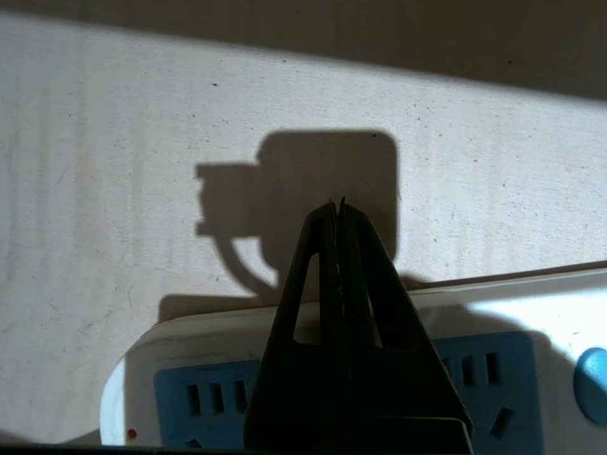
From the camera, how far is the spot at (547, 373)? Somewhere near 0.114 m.
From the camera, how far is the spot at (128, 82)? Somewhere near 0.152 m.
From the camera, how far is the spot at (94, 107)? Somewhere near 0.152 m.
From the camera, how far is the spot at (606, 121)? Somewhere near 0.146 m.
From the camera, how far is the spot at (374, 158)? Somewhere near 0.149 m.
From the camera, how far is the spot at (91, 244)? Somewhere near 0.152 m.
